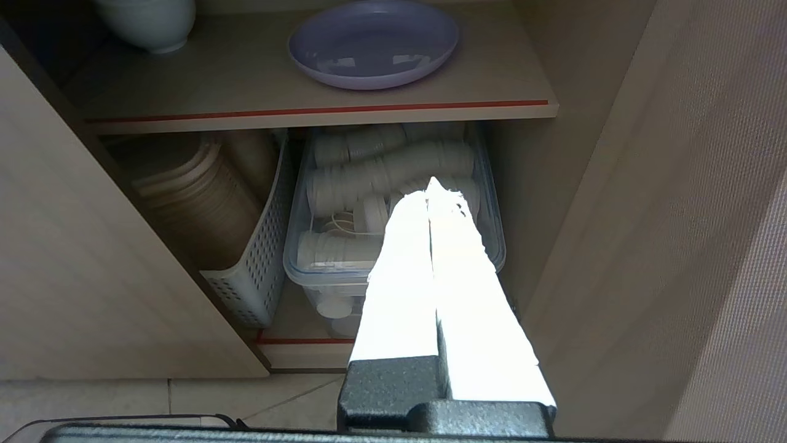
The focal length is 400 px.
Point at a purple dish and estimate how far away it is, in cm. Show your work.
Position in the image: (374, 43)
Endpoints: (288, 45), (456, 45)
Span in pixels = 456 − 288 = 168 px
Real span ≈ 19.9 cm
Depth = focal length × real span / span in pixels = 400 × 19.9 / 168 = 47.4 cm
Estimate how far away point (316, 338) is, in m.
0.66
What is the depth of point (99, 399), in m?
0.72
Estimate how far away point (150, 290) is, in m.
0.45
